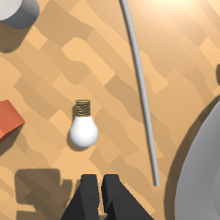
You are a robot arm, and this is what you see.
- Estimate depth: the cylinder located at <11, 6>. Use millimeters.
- Roughly 132 mm from the viewpoint.
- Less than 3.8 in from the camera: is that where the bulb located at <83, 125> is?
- No.
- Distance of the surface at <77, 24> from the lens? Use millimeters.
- Around 175 mm.
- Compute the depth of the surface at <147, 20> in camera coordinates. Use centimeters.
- Roughly 17.4 cm.
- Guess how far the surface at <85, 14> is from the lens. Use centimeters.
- Close to 17.3 cm.
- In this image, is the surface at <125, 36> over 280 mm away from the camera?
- No.
